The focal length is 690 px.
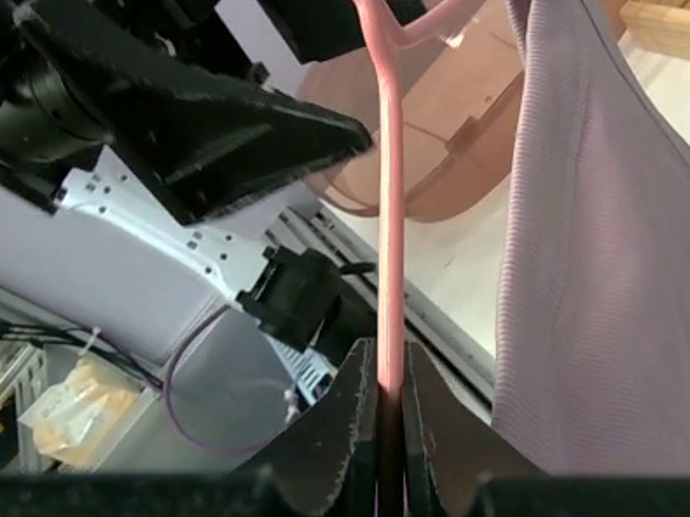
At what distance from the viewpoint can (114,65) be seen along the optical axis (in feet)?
0.770

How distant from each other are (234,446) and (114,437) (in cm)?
26.3

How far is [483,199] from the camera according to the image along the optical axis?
70.6cm

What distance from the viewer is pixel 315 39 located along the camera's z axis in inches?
13.13

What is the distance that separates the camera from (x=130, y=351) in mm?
949

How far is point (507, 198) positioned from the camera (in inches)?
26.85

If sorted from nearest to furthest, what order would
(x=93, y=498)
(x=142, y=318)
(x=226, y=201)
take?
1. (x=93, y=498)
2. (x=226, y=201)
3. (x=142, y=318)

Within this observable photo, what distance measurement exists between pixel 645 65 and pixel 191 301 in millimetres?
645

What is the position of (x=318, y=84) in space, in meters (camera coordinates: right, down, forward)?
(-0.031, -0.215, 0.854)

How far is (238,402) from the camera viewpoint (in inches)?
32.03

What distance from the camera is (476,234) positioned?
688 millimetres

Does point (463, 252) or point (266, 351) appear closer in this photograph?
point (463, 252)

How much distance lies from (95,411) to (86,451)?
0.196 feet

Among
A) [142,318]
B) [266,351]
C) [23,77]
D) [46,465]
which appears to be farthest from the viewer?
[46,465]

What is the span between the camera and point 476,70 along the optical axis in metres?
0.832

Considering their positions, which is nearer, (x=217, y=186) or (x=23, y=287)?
(x=217, y=186)

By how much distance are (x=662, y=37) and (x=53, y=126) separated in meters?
0.542

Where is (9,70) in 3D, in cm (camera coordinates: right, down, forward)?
(-14.4, -8.1, 30.5)

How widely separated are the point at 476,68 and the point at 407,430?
0.798 m

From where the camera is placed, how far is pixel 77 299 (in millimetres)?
895

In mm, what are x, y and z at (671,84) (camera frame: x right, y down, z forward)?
(304, -162, 614)

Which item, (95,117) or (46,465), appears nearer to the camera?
(95,117)

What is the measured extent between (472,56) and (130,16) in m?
0.634
